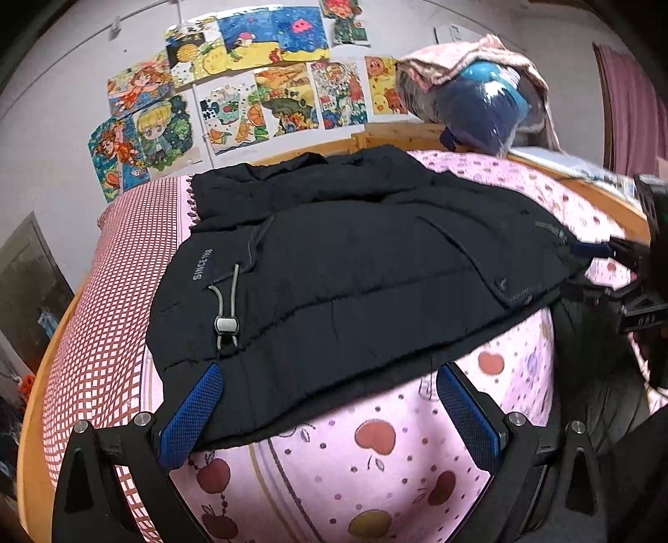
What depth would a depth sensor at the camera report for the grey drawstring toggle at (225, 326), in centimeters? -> 12.8 centimeters
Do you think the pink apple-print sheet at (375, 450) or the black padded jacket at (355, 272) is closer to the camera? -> The pink apple-print sheet
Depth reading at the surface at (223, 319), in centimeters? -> 13.0 centimeters
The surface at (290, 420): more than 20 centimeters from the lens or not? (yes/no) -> No
